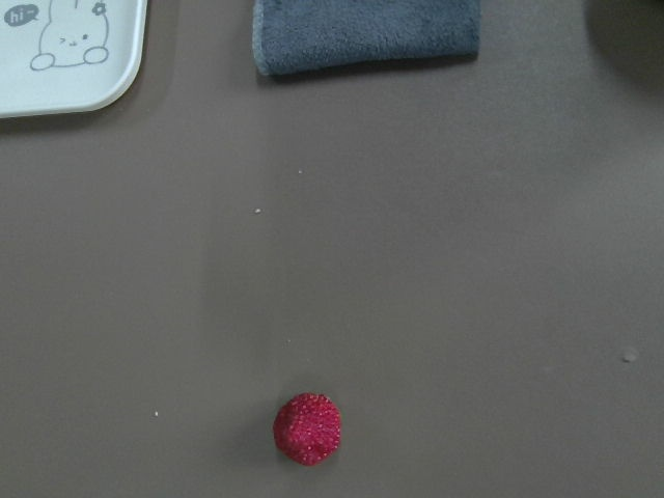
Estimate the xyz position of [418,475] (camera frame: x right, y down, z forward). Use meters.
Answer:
(0.040, 0.107, 0.224)

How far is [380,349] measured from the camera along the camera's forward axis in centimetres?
23.8

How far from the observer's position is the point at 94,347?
10.81 inches

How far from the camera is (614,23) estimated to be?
9.43 inches

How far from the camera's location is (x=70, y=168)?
0.983 ft

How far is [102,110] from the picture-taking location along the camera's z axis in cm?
30.1

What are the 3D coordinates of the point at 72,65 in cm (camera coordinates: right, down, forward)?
(-16.9, -11.8, 31.0)

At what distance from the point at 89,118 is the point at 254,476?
23.6cm

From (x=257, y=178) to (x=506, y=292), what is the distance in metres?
0.14

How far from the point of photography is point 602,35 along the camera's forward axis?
24.0cm

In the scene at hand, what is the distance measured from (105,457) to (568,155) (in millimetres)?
289

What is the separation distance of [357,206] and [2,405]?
23.9cm

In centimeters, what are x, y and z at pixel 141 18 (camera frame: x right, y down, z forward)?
(-11.9, -14.2, 29.6)

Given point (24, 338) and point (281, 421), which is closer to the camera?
point (281, 421)

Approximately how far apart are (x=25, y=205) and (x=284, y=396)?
206 mm

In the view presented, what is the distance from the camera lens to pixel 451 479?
0.725 ft

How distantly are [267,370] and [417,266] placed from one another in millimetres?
95

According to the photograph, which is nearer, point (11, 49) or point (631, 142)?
point (631, 142)

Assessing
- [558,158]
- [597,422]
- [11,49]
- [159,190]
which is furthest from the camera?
[11,49]

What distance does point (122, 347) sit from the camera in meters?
0.27

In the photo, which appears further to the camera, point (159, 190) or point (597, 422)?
point (159, 190)

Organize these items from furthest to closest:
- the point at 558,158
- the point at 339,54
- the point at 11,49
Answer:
the point at 11,49 → the point at 339,54 → the point at 558,158

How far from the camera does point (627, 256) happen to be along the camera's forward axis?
22.0 centimetres
